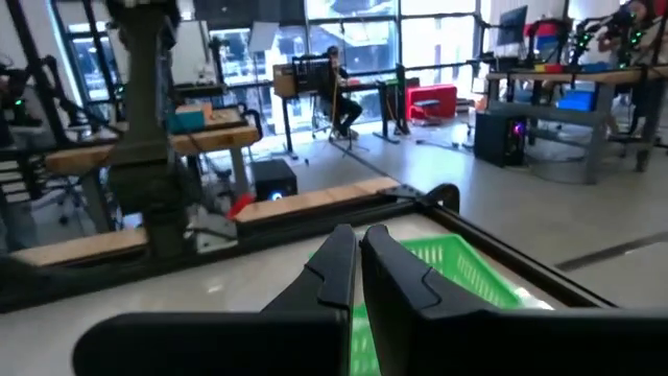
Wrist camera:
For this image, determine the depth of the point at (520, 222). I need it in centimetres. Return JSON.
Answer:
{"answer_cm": 214}
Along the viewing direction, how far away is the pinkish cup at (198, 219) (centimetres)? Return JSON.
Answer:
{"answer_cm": null}
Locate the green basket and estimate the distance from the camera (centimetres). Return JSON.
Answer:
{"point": [449, 265], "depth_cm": 35}
